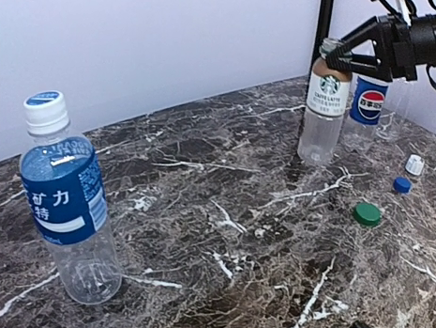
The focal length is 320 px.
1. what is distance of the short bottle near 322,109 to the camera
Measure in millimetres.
386
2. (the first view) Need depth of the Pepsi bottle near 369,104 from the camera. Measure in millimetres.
508
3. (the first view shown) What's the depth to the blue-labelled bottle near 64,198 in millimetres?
211
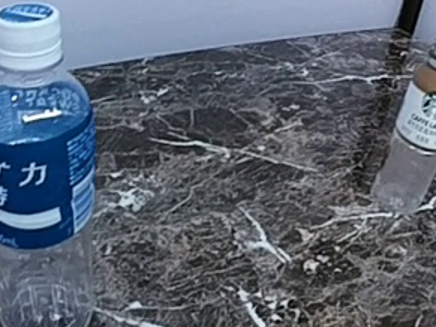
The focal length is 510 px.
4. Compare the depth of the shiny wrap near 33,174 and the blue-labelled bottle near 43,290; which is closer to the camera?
shiny wrap
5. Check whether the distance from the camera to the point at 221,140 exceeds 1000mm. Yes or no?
no
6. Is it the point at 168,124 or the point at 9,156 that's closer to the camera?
point at 9,156
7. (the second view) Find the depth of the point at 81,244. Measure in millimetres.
272
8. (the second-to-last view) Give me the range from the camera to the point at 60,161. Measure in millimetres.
208
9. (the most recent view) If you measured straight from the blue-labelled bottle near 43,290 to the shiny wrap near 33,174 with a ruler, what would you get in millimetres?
83
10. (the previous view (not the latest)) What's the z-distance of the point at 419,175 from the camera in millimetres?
528
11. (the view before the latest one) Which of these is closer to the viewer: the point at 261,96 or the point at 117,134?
point at 117,134
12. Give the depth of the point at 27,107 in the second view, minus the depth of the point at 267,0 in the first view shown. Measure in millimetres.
-541
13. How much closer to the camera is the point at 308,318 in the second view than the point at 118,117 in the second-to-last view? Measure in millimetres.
287
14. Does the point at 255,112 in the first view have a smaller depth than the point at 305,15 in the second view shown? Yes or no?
yes
